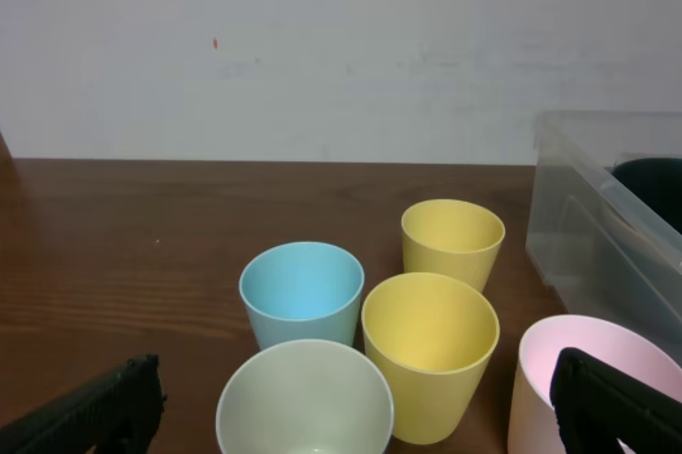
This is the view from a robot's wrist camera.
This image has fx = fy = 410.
Right now, the container at (633, 278) is 0.22 m from the gripper tips.
Along the tool axis, the pink cup at (596, 336) sits beyond the tool tip by 0.10 m.
Relative to the end effector, the pink cup at (596, 336) falls on the right.
